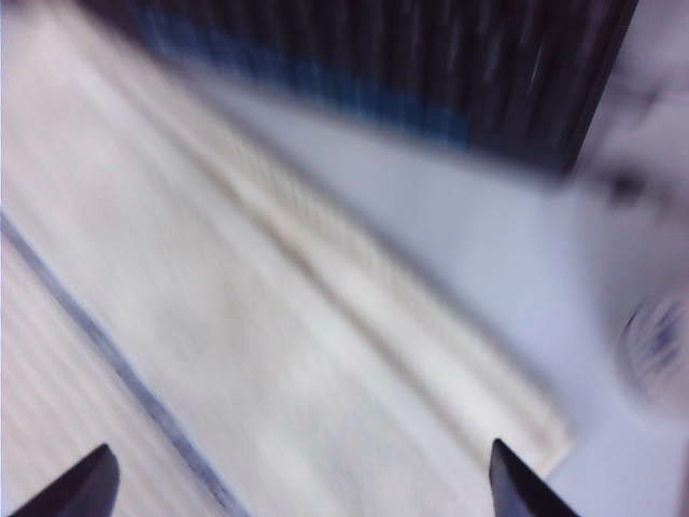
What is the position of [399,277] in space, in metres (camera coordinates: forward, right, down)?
(0.226, 0.023, 0.009)

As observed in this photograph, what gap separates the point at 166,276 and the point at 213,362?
1.86 inches

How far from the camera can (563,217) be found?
0.768 feet

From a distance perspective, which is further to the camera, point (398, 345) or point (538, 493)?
point (398, 345)

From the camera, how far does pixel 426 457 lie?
0.213 metres

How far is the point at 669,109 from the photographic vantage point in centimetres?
24.3

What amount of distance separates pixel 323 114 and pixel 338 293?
0.096m

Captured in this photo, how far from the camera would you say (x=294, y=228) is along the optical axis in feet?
0.760

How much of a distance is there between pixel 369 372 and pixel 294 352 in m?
0.035

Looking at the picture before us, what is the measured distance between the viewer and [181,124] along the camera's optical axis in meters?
0.250

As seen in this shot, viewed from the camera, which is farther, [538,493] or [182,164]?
[182,164]

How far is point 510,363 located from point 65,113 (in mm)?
255

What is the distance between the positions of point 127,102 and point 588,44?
22.5cm

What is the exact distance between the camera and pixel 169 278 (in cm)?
23.2

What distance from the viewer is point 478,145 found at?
0.232m

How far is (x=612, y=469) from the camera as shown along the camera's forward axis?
20.9 cm

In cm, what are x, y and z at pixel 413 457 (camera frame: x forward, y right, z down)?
(21.4, 2.8, 8.7)

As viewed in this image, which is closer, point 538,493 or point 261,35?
point 538,493

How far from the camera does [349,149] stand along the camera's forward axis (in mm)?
250

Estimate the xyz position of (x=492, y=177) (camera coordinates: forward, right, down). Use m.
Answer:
(0.241, 0.070, -0.039)

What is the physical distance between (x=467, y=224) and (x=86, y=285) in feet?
0.608
